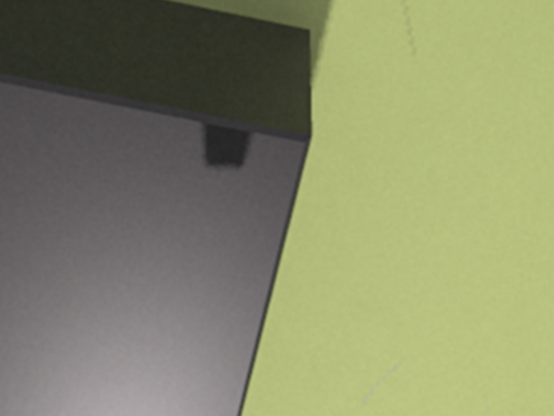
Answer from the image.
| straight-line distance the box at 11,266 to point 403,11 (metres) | 0.073 |
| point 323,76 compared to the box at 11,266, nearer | box at 11,266 |
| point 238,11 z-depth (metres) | 0.143 |
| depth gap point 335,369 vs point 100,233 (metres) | 0.065 |
